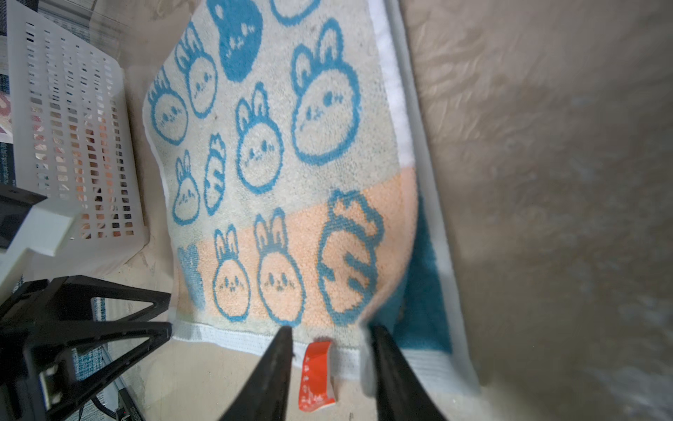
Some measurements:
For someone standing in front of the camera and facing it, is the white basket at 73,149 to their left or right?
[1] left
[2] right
2
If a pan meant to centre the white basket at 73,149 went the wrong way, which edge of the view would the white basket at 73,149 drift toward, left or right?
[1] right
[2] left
2
